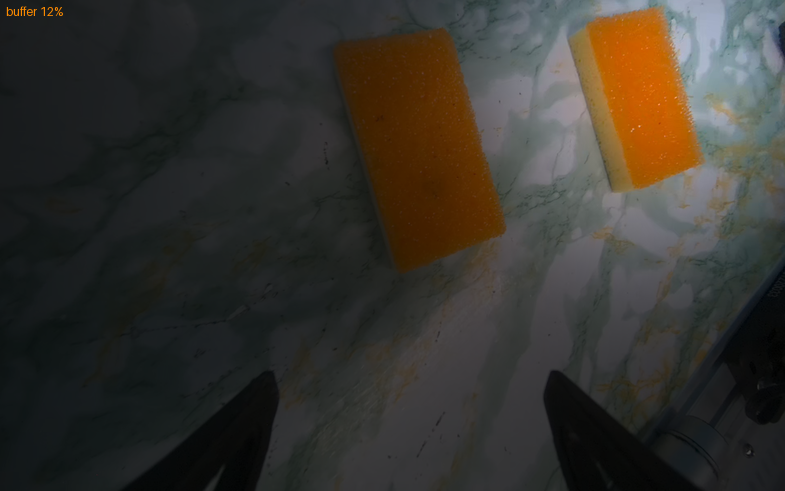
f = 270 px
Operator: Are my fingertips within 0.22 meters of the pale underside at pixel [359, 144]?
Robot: Yes
